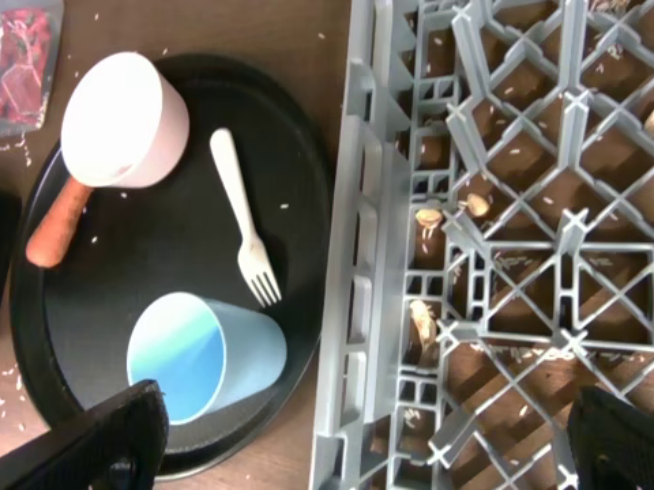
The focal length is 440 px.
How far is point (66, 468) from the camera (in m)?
0.064
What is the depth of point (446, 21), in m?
0.319
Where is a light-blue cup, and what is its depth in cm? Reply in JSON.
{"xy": [206, 345], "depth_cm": 30.7}
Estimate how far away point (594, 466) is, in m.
0.084
